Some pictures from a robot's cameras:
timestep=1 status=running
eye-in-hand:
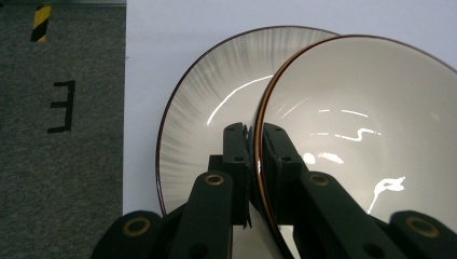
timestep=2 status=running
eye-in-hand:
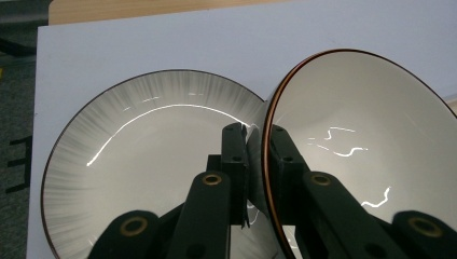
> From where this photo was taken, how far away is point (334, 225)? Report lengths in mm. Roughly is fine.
53 mm
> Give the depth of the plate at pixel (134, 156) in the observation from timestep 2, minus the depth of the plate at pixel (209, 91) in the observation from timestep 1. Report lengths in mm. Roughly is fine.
47 mm
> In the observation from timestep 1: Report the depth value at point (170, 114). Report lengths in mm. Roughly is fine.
125 mm
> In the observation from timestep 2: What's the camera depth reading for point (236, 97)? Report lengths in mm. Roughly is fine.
217 mm
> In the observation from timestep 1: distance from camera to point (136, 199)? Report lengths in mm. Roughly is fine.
136 mm
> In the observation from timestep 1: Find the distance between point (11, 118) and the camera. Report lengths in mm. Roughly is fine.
802 mm
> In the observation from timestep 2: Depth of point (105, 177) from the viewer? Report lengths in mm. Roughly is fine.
182 mm
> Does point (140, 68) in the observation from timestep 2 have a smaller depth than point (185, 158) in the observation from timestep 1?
no
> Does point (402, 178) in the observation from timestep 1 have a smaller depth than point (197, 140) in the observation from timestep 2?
yes
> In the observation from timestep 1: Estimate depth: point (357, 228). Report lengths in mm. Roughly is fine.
52 mm
